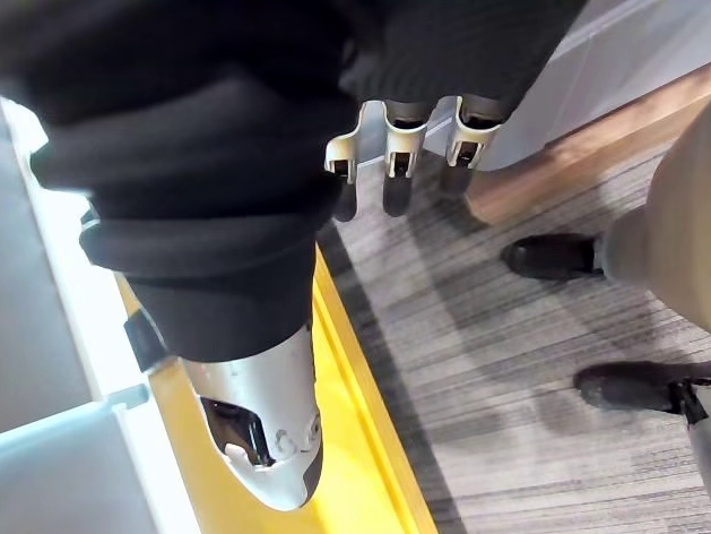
Need depth of the point at (531, 82) from the camera. (in cm) A rough figure will do.

7 centimeters

Give me the range from the camera to the point at (575, 313). (in cm) A rough figure will do.

54 centimeters

Please give distance of the point at (393, 122) from the point at (575, 313). (in cm) A rough figure will do.

54 centimeters

Along the viewing direction, how far away is the point at (393, 122)? (in cm) A rough figure will do.

12 centimeters

